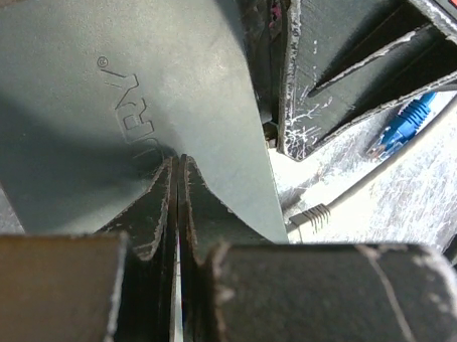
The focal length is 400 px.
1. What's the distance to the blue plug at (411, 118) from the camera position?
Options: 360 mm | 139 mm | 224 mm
224 mm
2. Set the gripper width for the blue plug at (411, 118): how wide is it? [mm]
16 mm
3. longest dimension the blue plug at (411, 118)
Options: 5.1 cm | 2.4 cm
5.1 cm
